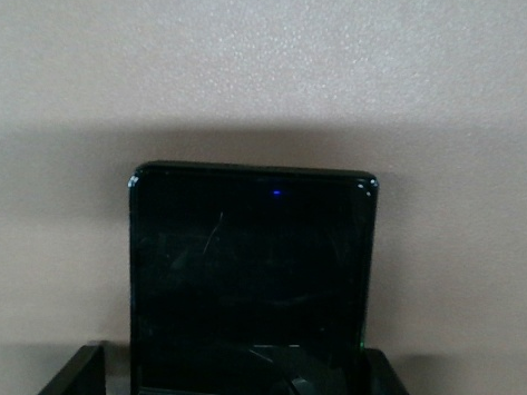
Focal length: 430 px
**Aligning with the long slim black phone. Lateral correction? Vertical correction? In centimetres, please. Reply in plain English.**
Roughly 0.9 cm to the right and 4.2 cm up.

